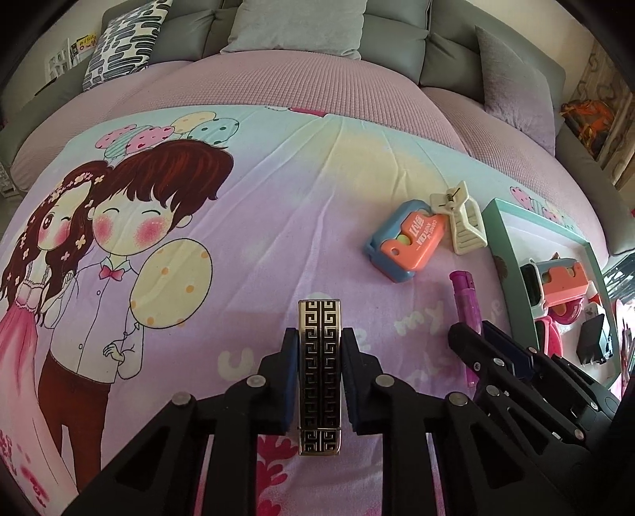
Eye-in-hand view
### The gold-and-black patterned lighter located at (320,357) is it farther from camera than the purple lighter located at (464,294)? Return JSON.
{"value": false}

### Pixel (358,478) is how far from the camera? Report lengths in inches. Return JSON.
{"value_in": 3.9}

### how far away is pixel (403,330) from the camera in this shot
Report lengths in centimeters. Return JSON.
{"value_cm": 14.8}

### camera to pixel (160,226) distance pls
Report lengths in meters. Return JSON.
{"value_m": 0.156}

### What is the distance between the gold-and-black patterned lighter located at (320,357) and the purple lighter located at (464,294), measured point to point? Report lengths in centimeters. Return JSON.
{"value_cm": 10.9}

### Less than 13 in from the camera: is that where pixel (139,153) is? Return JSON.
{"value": true}

